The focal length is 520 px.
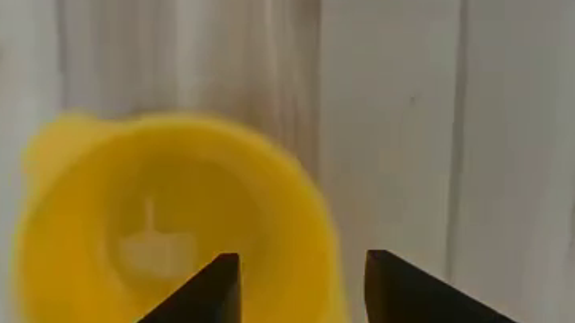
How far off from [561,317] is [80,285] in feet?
0.52

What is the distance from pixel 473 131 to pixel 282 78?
0.210 ft

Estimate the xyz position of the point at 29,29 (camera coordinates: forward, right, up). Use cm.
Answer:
(14.9, -7.6, 3.9)

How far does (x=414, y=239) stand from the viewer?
172 mm

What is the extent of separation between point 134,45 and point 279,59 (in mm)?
44

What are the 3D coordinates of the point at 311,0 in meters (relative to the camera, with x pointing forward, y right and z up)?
(0.158, 0.007, 0.048)

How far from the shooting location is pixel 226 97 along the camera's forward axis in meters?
0.16

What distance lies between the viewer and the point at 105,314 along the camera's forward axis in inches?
5.51

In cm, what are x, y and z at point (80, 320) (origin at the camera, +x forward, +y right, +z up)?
(12.9, -5.4, -4.1)

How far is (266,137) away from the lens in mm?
162

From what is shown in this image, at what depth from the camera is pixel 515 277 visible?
0.18 metres

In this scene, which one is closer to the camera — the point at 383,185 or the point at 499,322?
the point at 499,322

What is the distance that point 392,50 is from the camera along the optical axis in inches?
6.43

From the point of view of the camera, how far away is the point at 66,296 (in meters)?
0.13

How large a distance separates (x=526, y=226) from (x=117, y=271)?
0.440 feet

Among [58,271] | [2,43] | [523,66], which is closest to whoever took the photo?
[58,271]

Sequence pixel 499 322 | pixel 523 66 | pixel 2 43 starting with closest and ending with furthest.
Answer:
pixel 499 322 → pixel 2 43 → pixel 523 66

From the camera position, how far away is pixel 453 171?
17.1 cm

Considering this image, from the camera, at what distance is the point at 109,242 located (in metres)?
0.15

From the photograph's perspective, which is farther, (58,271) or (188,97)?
(188,97)

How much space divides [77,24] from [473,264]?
5.81 inches

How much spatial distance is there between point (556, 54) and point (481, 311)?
0.403 feet

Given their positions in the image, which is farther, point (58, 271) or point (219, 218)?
point (219, 218)
